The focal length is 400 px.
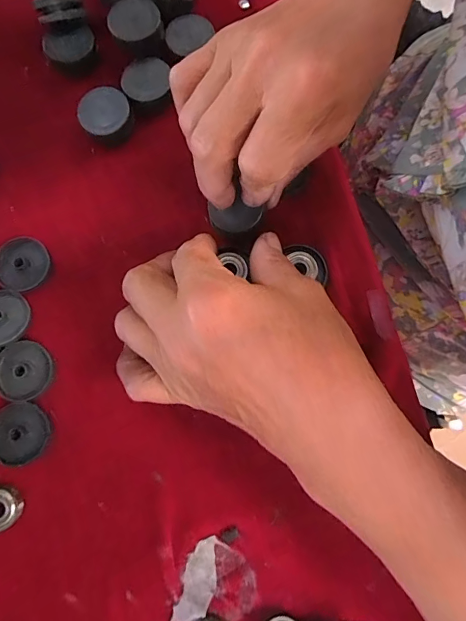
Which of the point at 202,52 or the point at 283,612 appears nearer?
the point at 202,52

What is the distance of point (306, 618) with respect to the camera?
0.722ft

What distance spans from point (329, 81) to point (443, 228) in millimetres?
129

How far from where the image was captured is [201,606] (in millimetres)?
221

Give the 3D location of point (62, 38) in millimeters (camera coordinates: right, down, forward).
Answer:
(-113, -181, 251)

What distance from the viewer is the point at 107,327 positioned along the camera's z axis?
9.59 inches

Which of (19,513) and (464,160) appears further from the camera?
(19,513)

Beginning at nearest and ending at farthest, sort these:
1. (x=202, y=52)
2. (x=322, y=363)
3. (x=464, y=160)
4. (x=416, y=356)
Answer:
(x=322, y=363) → (x=202, y=52) → (x=464, y=160) → (x=416, y=356)

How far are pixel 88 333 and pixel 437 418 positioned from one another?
0.327m

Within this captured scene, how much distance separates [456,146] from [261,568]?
0.839 ft

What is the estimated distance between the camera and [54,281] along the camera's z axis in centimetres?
24.5

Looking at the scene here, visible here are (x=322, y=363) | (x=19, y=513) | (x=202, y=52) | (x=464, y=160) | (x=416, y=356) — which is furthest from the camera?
(x=416, y=356)

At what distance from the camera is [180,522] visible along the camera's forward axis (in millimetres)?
230

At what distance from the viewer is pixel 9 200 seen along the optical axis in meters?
0.252

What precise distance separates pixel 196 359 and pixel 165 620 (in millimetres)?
153

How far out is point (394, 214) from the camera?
28.4cm

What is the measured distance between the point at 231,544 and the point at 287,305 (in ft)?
0.475

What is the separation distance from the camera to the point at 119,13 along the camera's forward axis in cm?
23.7

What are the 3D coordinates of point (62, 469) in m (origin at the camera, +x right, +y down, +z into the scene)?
(-0.095, 0.088, 0.235)

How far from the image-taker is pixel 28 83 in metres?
0.260

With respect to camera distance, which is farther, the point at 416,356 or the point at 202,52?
the point at 416,356

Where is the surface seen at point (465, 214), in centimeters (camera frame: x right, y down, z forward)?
(12.9, -5.4, 21.3)

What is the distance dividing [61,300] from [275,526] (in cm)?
17.8
